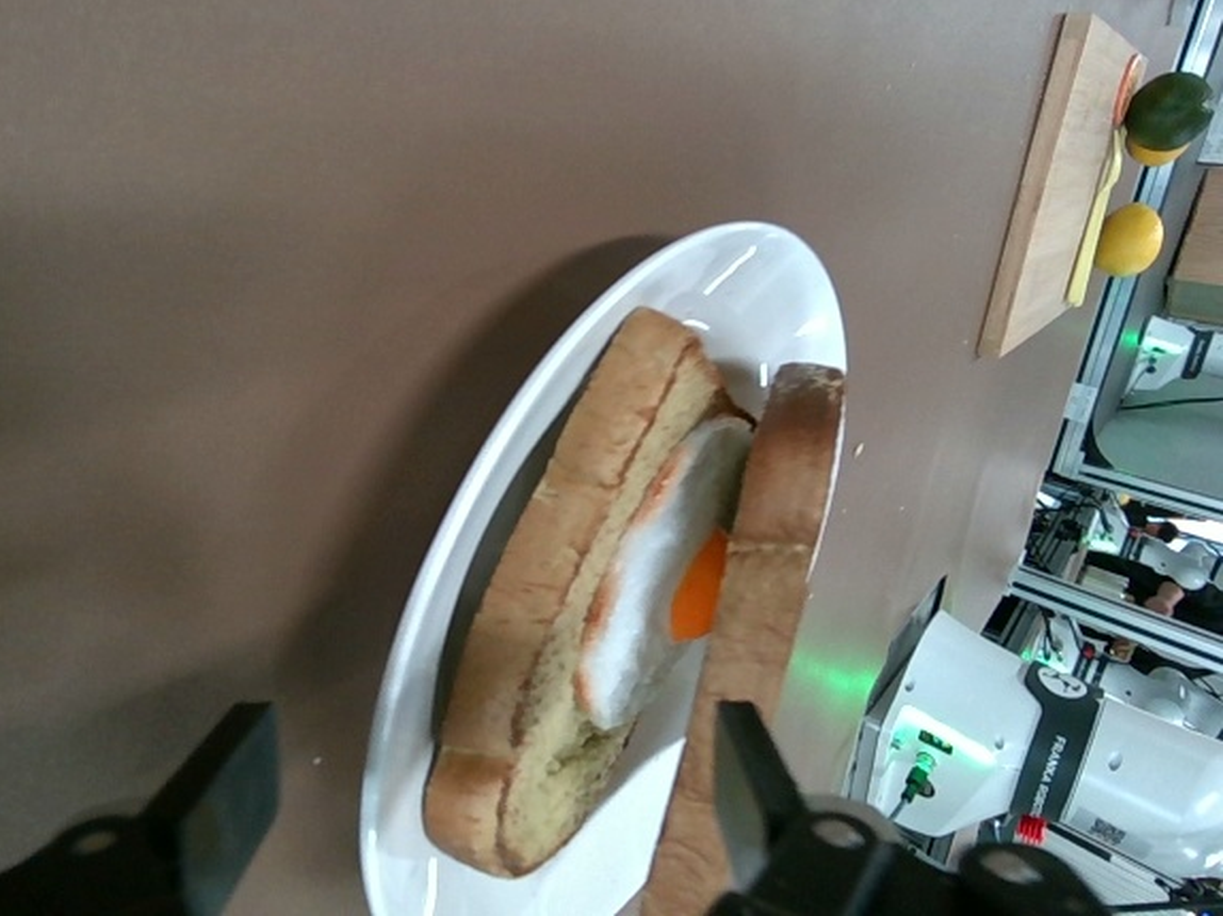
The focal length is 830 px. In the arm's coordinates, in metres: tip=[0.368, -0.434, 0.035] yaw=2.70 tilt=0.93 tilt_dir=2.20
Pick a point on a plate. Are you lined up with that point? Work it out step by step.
Plate: at (746, 286)
Spot straight below the gripper: (426, 677)
Offset right in the picture ≈ 0.118 m
Offset up in the picture ≈ 0.057 m
Picture right, in the arm's axes = (cos(yaw), sin(yaw)) = (cos(2.70), sin(2.70)) = (-0.904, 0.427)
Picture up, in the arm's axes = (-sin(yaw), cos(yaw)) = (-0.427, -0.904)
Move = offset right × picture right + offset up × picture up = 0.118 × (-0.904, 0.427) + 0.057 × (-0.427, -0.904) = (-0.131, -0.001) m
New position = tip + move = (0.368, -0.434) + (-0.131, -0.001) = (0.237, -0.435) m
Distance to move = √((-0.131)² + (-0.001)²) = 0.131 m
Lined up (within 0.02 m)? 0.131 ≥ 0.02, so no
